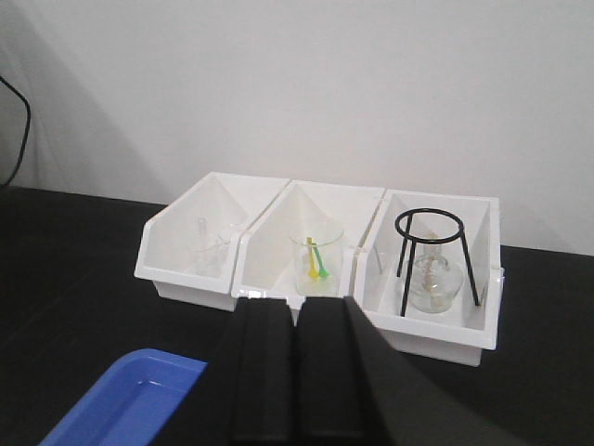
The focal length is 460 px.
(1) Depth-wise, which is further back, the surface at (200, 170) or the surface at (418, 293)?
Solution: surface at (200, 170)
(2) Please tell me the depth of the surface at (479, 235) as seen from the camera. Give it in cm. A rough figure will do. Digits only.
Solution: 63
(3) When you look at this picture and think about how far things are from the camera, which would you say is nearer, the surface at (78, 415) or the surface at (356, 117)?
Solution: surface at (78, 415)
